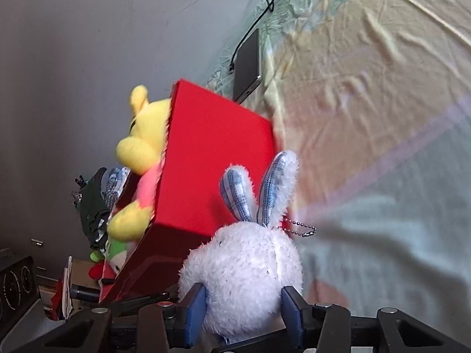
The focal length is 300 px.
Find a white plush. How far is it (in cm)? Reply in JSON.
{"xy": [243, 268], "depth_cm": 13.4}
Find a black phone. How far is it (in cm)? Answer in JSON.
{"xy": [248, 58], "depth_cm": 47.7}
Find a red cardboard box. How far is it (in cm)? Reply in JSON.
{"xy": [212, 134], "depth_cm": 29.1}
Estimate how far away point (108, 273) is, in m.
0.437
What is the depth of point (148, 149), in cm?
25.6
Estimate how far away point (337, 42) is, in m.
0.285
